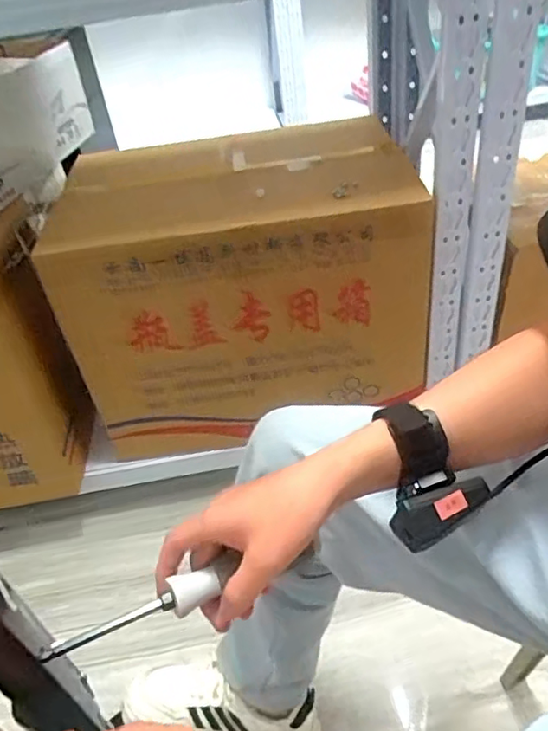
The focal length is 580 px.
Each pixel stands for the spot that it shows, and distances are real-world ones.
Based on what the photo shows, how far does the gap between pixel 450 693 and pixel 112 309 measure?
0.779 metres

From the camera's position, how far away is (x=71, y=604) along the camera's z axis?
109.8cm

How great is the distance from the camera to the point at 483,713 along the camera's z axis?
0.860 metres

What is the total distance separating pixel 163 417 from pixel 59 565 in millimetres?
377

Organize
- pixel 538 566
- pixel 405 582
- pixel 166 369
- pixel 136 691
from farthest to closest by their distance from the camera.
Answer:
pixel 166 369, pixel 136 691, pixel 405 582, pixel 538 566

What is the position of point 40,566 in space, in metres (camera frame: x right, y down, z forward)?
(-0.460, 0.393, 1.164)

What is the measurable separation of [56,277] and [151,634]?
2.055 ft

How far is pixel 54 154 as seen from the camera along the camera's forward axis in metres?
1.207

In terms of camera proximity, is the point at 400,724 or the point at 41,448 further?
the point at 41,448

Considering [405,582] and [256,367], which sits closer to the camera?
[405,582]

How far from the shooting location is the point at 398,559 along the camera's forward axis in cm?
53.9

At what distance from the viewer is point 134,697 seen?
0.852 meters

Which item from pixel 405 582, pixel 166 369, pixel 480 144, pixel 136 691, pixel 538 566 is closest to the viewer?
pixel 538 566

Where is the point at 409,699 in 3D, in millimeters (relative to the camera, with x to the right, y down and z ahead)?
(204, 501, 889)

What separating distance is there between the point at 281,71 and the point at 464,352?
5.846 feet

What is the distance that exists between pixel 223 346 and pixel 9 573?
63.2 centimetres

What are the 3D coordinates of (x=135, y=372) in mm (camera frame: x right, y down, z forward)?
(-241, 12, 1014)

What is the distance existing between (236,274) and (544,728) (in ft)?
2.172

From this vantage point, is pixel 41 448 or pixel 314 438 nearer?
pixel 314 438

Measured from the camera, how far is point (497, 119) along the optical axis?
745mm

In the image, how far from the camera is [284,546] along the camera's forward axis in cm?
36.4

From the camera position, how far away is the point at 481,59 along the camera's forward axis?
0.699m

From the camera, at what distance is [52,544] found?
120.8cm
